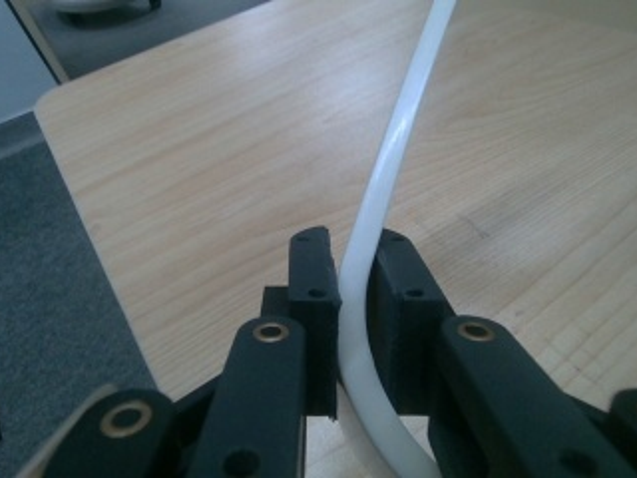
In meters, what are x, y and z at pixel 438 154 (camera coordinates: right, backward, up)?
(0.071, -0.260, 0.050)

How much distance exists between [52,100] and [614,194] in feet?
1.256

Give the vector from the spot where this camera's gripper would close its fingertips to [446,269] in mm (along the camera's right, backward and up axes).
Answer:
(57, -97, -8)

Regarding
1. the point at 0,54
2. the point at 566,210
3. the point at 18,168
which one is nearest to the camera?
the point at 566,210

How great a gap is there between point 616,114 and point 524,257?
0.133 m

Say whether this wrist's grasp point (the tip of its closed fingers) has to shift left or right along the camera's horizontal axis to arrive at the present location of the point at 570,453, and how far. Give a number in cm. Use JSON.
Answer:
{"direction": "right", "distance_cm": 2.3}

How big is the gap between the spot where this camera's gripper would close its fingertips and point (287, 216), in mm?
128

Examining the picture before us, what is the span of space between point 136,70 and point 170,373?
262 millimetres

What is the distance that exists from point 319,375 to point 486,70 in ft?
0.966

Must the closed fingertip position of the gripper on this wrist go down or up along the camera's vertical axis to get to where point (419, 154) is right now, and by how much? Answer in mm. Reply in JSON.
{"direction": "up", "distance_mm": 58}

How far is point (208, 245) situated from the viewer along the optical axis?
0.753 feet

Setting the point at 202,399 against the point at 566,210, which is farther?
the point at 566,210

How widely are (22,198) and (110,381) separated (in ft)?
2.077

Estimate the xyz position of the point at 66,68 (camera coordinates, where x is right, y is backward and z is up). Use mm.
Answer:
(-893, -1487, 603)

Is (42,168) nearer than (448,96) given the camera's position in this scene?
No

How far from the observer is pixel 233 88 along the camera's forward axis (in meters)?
0.317

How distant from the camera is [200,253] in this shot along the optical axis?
8.91 inches

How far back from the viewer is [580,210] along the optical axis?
22.8 cm

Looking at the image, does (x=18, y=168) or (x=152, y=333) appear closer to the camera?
(x=152, y=333)

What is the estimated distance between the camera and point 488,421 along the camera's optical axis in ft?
0.182

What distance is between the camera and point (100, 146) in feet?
0.943

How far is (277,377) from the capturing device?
6.1 cm

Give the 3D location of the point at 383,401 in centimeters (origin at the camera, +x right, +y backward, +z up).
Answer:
(1.2, -8.1, -3.0)

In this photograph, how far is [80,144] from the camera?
29.0 cm

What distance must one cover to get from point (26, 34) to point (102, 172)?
1177 mm

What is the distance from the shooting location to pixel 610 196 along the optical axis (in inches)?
9.15

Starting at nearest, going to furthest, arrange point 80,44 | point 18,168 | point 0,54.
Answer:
point 0,54 → point 18,168 → point 80,44
